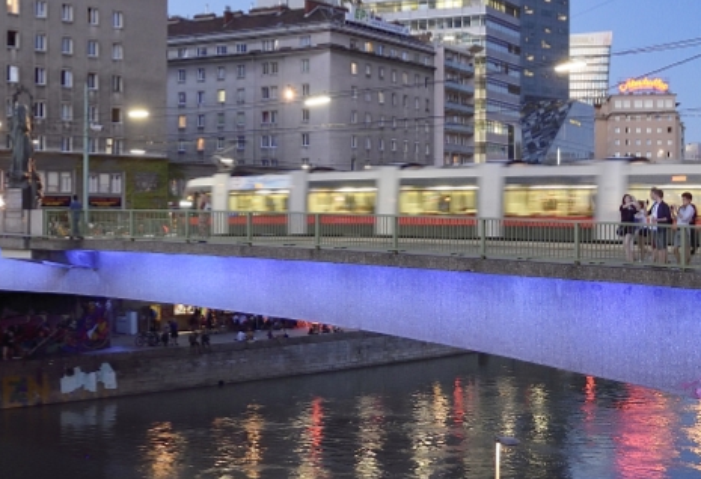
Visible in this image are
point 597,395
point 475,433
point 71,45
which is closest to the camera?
point 475,433

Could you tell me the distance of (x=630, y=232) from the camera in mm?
22327

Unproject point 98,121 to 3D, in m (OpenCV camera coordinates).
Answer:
(-16.36, -7.69, 79.30)

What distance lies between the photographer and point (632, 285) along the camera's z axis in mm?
23115

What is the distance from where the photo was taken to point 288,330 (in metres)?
66.7

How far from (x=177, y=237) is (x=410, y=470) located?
11867 millimetres

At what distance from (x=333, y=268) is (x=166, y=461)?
1448 centimetres

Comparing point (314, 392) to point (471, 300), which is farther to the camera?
point (314, 392)

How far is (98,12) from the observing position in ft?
260

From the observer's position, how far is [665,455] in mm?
40459

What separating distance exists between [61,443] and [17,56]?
37655 mm

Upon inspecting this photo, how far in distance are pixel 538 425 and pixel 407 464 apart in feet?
28.4

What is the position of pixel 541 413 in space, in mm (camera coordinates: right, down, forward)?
(7843, 7133, 49944)

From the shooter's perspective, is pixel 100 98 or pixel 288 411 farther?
pixel 100 98

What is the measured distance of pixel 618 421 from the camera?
47.9m

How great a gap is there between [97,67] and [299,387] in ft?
101

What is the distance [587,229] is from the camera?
24.6 meters

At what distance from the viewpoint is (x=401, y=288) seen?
2800 cm

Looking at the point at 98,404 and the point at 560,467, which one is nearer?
the point at 560,467

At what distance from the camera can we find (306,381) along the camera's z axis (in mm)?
60569

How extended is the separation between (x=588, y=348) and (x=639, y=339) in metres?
1.27

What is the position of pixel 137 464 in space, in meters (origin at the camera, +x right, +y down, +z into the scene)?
(-7.11, 7.54, 40.91)

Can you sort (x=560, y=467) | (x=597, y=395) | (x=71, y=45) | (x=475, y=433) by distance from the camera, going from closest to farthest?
(x=560, y=467), (x=475, y=433), (x=597, y=395), (x=71, y=45)
